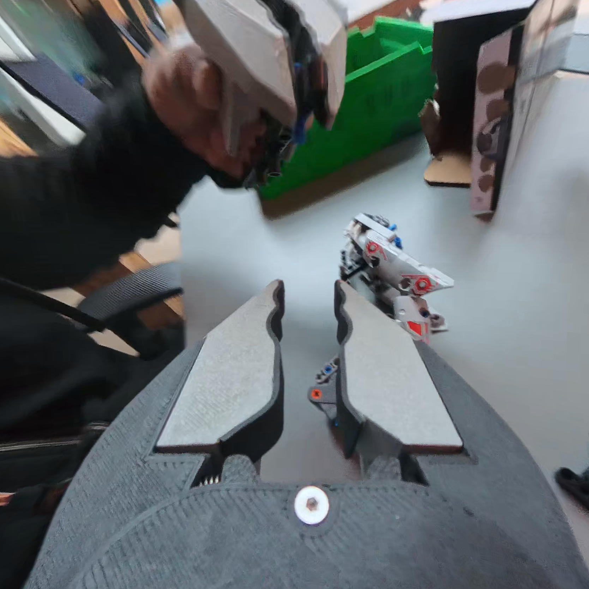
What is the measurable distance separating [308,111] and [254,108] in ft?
0.119

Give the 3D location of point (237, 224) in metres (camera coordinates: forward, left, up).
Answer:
(0.436, 0.083, 0.102)

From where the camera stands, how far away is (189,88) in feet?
0.594

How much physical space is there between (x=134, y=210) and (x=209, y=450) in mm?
310

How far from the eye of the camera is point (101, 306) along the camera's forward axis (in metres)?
0.468

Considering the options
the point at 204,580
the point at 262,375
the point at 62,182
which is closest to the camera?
the point at 204,580

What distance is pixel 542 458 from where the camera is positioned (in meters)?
0.147

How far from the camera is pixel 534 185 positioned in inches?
10.88

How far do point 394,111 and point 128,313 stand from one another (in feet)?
1.591

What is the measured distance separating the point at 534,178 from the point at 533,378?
0.221 m

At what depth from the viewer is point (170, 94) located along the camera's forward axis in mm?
196

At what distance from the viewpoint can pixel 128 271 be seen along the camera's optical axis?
0.940 metres

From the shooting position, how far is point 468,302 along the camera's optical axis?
22.2 cm

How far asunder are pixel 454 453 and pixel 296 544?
0.127 ft

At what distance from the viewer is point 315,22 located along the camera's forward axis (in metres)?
0.111

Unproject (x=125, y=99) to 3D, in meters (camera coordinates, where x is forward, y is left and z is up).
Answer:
(0.241, 0.131, 0.151)

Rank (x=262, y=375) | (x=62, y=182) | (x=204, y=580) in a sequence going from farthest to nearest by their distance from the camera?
1. (x=62, y=182)
2. (x=262, y=375)
3. (x=204, y=580)

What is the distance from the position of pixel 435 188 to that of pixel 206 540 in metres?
0.371

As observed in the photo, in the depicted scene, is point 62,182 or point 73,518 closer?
point 73,518

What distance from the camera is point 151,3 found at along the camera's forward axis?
4.349 meters

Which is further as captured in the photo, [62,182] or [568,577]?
[62,182]

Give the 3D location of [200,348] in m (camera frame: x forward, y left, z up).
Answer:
(0.092, 0.030, -0.018)
